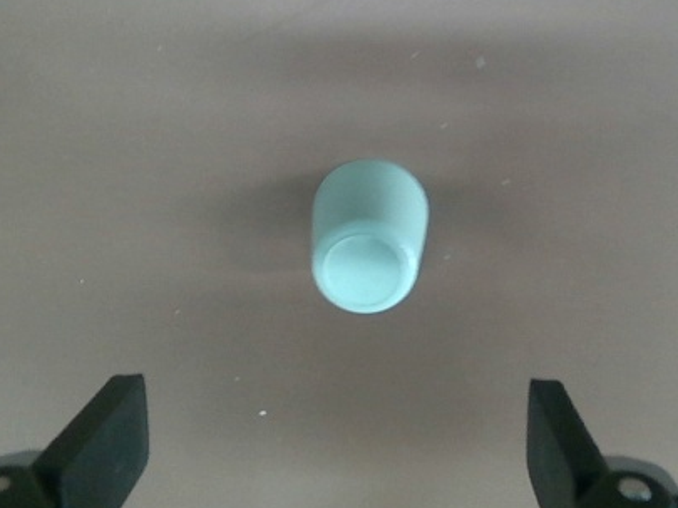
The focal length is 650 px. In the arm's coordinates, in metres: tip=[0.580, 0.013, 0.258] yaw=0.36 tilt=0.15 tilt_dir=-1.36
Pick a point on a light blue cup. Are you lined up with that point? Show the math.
Light blue cup: at (370, 207)
Spot straight below the gripper: (375, 144)
Error right in the picture: about -0.001 m
Error up in the picture: about -0.023 m
Picture right, in the arm's axes = (cos(yaw), sin(yaw)) = (cos(0.36), sin(0.36)) = (0.936, 0.352)
Picture up, in the arm's axes = (-sin(yaw), cos(yaw)) = (-0.352, 0.936)
Move = error right * picture right + error up * picture up = -0.001 * (0.936, 0.352) + (-0.023) * (-0.352, 0.936) = (0.007, -0.022) m
New position = tip + move = (0.580, 0.013) + (0.007, -0.022) = (0.587, -0.009) m
Distance to move = sqrt(0.007^2 + (-0.022)^2) = 0.023 m
Lined up (within 0.02 m)? 0.023 >= 0.02, so no
